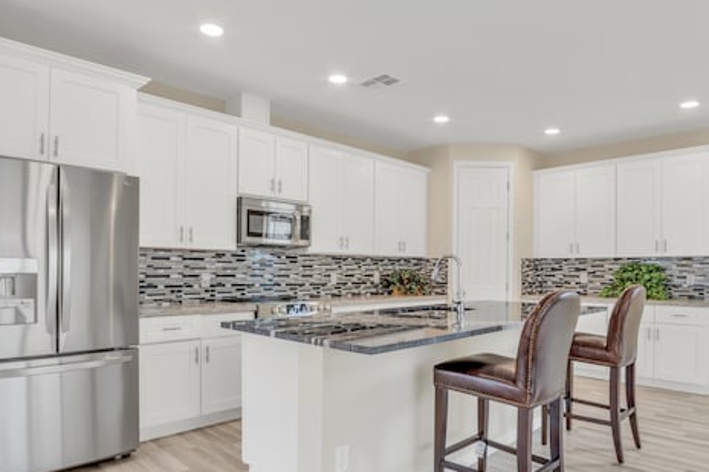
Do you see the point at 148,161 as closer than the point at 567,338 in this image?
No

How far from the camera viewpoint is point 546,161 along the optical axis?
6.47 meters

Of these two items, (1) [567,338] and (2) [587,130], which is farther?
(2) [587,130]

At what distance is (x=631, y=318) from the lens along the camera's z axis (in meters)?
2.99

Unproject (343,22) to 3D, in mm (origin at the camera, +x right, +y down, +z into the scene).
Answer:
(-65, -1302, 3137)

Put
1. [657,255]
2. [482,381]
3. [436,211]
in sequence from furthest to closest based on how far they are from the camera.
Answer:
1. [436,211]
2. [657,255]
3. [482,381]

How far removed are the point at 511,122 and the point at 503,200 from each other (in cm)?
113

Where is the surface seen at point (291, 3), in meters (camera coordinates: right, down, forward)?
(-0.36, -1.32, 2.94)

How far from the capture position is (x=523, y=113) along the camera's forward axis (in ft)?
15.8

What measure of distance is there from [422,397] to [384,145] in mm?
4116

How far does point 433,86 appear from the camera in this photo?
4.17 meters

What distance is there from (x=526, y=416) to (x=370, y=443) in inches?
28.3

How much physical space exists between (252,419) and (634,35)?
3280mm

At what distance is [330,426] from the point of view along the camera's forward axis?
2082 millimetres

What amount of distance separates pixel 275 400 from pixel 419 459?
83cm

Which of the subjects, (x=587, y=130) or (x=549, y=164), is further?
(x=549, y=164)

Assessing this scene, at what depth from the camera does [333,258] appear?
5.53 m

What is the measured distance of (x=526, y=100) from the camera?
4.44 metres

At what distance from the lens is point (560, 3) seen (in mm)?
2856

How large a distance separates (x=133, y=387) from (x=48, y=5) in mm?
2289

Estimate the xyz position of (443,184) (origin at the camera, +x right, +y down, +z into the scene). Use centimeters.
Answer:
(109, -62, 605)

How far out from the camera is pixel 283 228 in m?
4.53

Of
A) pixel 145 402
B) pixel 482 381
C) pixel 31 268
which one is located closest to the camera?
pixel 482 381
